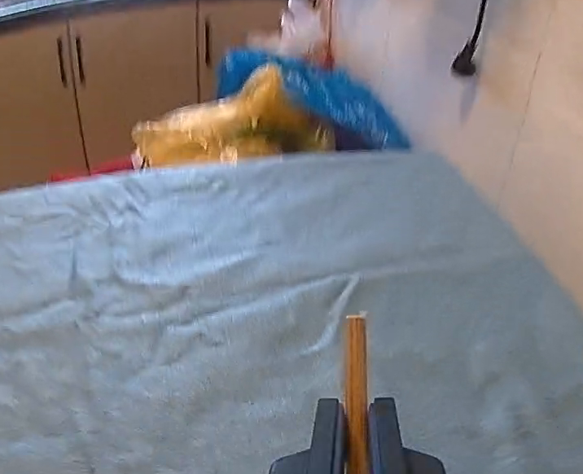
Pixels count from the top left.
Let me know the depth of pixel [168, 160].
A) 18 inches
B) 33 inches
B

What's the front-to-back distance from pixel [230, 362] to pixel [483, 77], relative to the camera?
A) 12 inches
B) 6 inches
C) 3 inches
D) 26 inches
A

I'd like the distance from the camera to pixel [353, 309].
A) 15 inches
B) 59 inches
C) 30 inches
A

How long would a straight line from pixel [230, 362] to pixel [353, 309] be?
A) 8 inches
B) 4 inches
C) 2 inches
D) 14 inches
B

Determine the additional camera distance of pixel [182, 27] over pixel [289, 429].
A) 40 inches
B) 70 inches
C) 124 inches
A

Find the distance between pixel [123, 286] and the camera.
A) 9 inches
B) 26 inches
C) 15 inches
D) 5 inches
C

